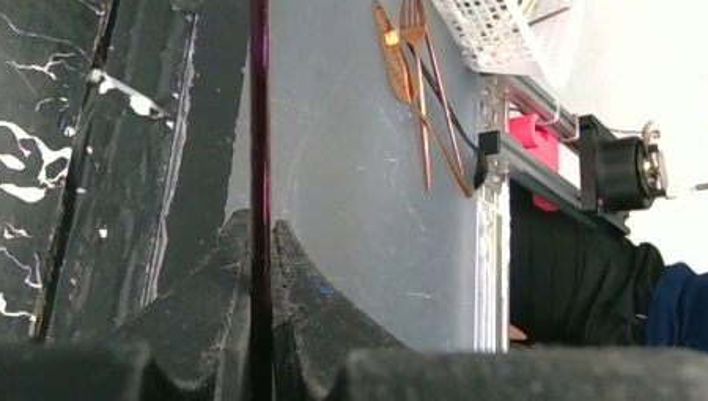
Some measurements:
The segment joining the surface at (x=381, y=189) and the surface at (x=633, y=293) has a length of 60 cm.
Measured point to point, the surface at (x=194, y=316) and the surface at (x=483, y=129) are 78 cm apart.
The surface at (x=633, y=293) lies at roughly 110 cm from the camera.
